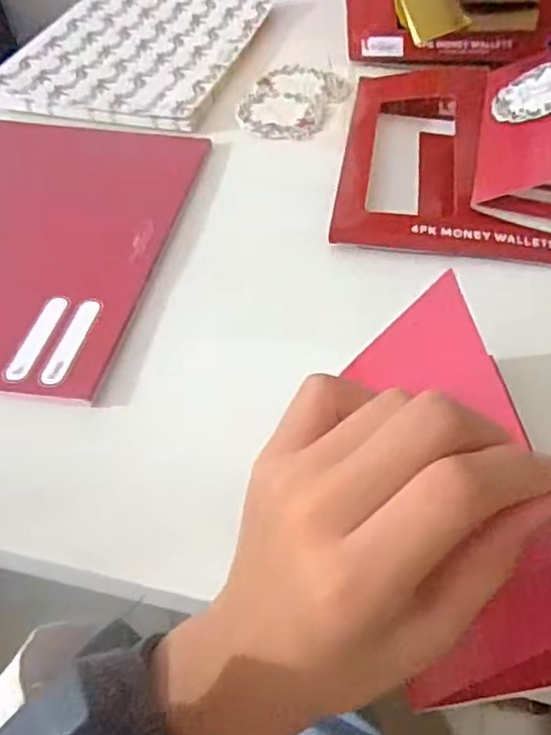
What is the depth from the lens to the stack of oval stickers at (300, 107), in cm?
55.7
